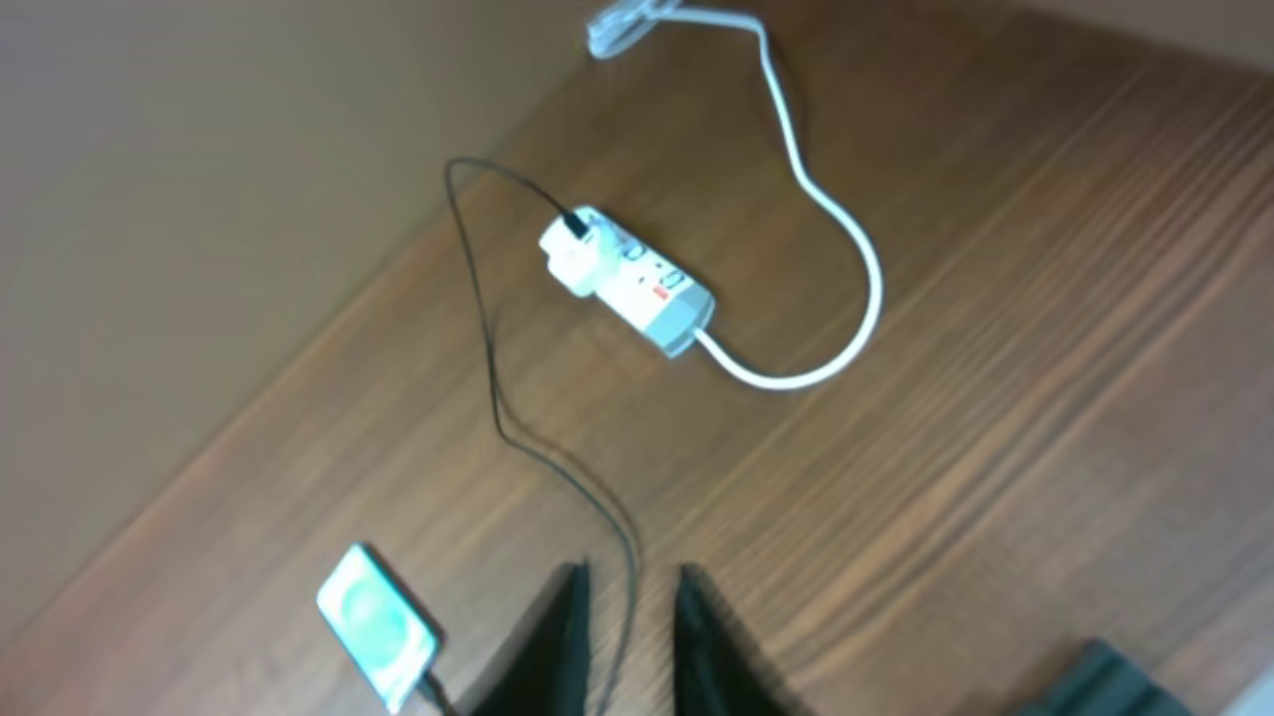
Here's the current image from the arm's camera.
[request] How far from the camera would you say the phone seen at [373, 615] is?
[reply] Close to 57.7 centimeters.
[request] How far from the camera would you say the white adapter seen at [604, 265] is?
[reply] Close to 59.1 centimeters.
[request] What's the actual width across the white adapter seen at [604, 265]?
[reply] 6.9 centimeters wide.
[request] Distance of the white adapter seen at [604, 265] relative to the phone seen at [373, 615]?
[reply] Just about 37.9 centimeters.
